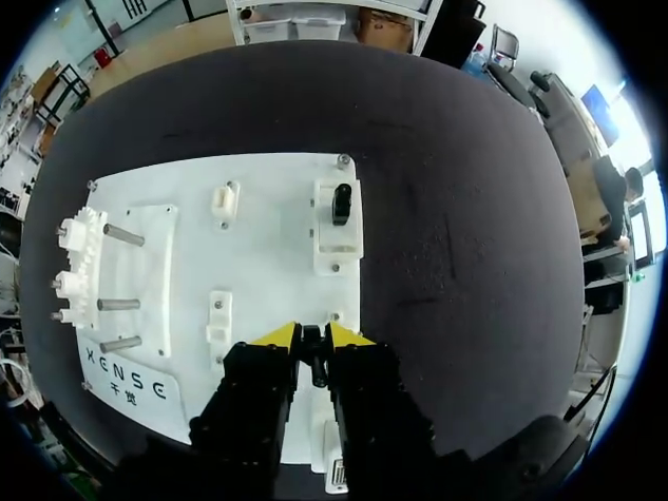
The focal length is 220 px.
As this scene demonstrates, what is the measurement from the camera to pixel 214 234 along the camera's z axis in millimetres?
143

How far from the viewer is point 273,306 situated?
140 mm

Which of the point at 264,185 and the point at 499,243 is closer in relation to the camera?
the point at 264,185

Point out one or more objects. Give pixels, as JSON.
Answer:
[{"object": "small dark connector", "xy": [315, 362]}]

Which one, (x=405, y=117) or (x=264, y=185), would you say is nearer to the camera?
(x=264, y=185)

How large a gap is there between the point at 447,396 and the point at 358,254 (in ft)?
0.508

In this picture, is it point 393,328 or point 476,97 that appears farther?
point 476,97

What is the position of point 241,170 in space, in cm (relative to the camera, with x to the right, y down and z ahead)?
(-7.1, -6.2, 15.3)

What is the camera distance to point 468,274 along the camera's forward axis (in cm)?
16.7

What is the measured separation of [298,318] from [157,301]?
10.7 cm

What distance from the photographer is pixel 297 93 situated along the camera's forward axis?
0.597 ft

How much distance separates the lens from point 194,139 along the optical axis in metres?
0.162

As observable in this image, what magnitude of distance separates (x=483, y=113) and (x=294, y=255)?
1.026ft

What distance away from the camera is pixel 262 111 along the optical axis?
0.174 m

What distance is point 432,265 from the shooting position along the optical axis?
0.165m

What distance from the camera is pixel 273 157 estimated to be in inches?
6.22

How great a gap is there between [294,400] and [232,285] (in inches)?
3.63

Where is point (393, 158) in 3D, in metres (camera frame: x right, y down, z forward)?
(0.052, -0.079, 0.178)
